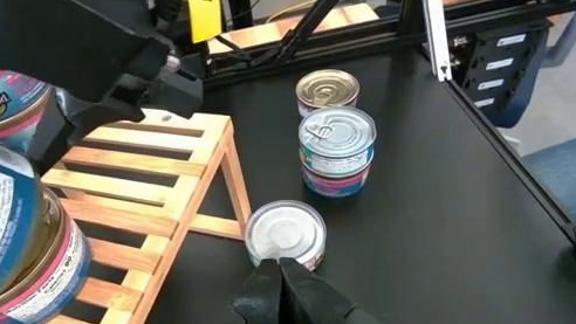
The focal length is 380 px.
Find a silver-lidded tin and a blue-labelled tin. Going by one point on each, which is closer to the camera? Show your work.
Silver-lidded tin: pixel (327, 88), depth ≈ 52.6 cm
Blue-labelled tin: pixel (337, 129), depth ≈ 41.9 cm
Depths: 41.9 < 52.6
Answer: blue-labelled tin
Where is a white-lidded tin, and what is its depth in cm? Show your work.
Pixel: (285, 232)
Opposite edges: (246, 231), (324, 236)
Size in the image = √((324 − 246)² + (236 − 231)²) = 78 px
Physical size ≈ 8.2 cm
Depth = focal length × physical size ÷ size in the image = 380 × 8.2 ÷ 78 = 39.9 cm
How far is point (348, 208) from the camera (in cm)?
44.7
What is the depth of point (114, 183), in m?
0.29
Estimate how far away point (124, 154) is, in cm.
30.9
